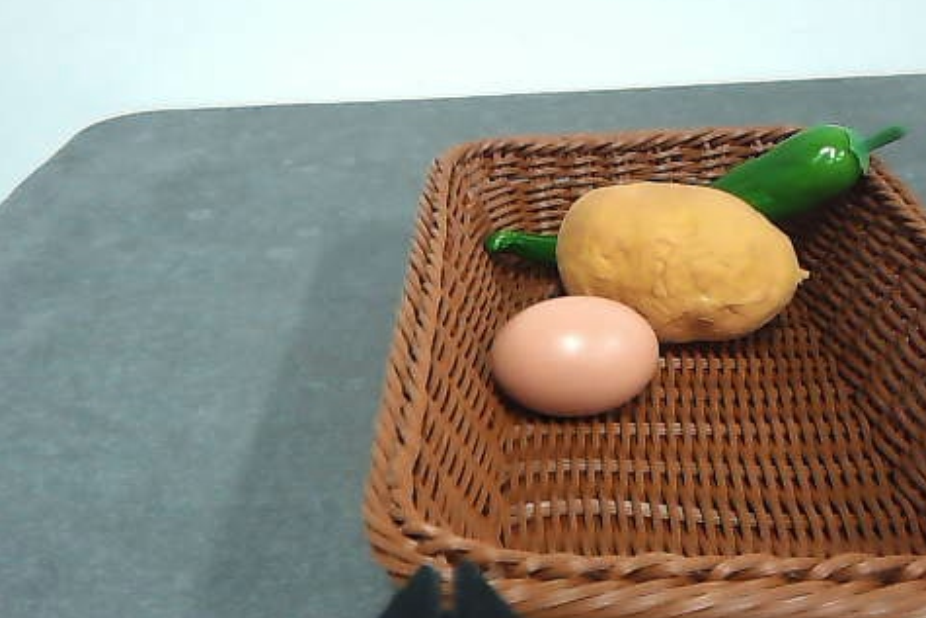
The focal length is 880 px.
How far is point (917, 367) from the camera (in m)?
0.301
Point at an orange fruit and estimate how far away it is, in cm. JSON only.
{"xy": [679, 260], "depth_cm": 32.6}
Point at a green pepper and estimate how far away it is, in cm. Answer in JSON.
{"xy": [792, 172], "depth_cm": 37.0}
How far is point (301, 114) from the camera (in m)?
0.691
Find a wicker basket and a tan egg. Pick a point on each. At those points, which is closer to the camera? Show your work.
Wicker basket: at (451, 492), depth ~ 25.4 cm
Tan egg: at (572, 355), depth ~ 30.3 cm
Depths: 25.4 < 30.3
Closer to the camera: wicker basket
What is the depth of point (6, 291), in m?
0.458
